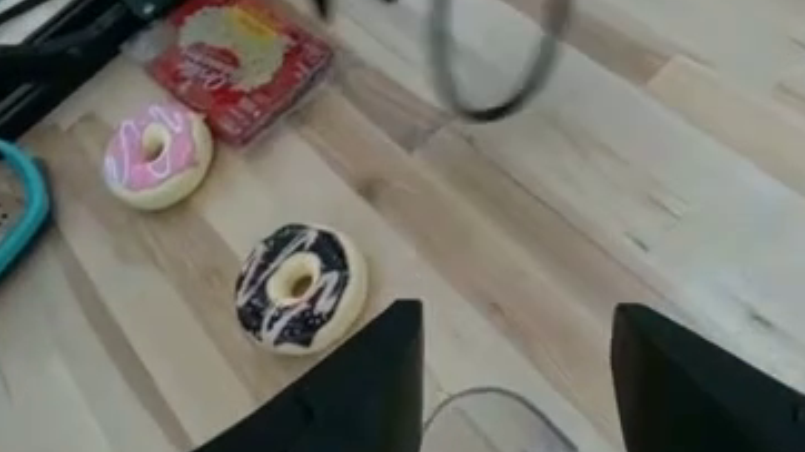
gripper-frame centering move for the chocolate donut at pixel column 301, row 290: left 0.102 m; down 0.143 m
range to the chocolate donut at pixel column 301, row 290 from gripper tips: 0.343 m
